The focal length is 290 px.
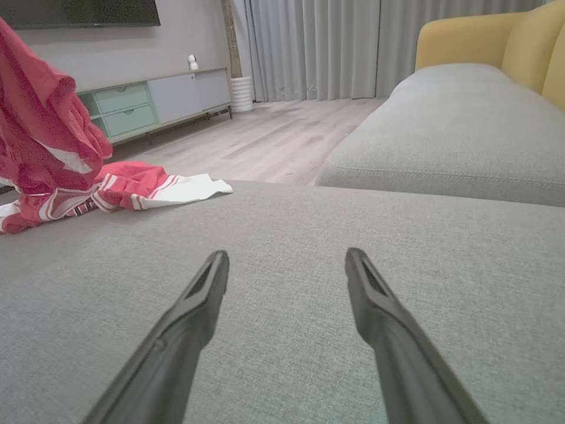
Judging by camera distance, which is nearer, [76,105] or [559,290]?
[559,290]

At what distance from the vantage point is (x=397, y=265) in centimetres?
22.7

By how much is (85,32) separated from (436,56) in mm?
2688

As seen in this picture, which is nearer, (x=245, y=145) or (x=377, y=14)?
(x=245, y=145)

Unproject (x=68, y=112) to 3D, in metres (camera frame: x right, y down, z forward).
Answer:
(-0.252, -0.117, 0.346)

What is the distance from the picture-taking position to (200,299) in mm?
83

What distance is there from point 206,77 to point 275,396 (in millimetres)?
3057

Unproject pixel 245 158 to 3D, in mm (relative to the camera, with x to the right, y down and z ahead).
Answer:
(-239, -336, 1885)

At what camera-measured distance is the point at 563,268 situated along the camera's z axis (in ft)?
0.676

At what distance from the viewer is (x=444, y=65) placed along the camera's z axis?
215.5 cm

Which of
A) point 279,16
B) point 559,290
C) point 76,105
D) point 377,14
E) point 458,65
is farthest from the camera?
point 279,16

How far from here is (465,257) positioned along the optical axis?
0.227 m

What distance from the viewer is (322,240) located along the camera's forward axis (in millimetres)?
271

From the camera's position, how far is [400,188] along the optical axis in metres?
0.547

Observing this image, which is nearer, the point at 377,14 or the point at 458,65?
the point at 458,65

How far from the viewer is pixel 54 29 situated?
6.552 feet

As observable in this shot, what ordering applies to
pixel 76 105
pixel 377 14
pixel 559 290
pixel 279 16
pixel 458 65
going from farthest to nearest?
pixel 279 16, pixel 377 14, pixel 458 65, pixel 76 105, pixel 559 290

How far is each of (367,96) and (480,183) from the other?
3.425 metres

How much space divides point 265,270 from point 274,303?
0.130 feet

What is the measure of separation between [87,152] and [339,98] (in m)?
3.730

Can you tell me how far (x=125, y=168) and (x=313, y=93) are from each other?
3.664m

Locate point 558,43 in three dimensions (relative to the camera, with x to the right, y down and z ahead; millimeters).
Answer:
(1035, -634, 1079)

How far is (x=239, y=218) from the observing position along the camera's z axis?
1.096ft
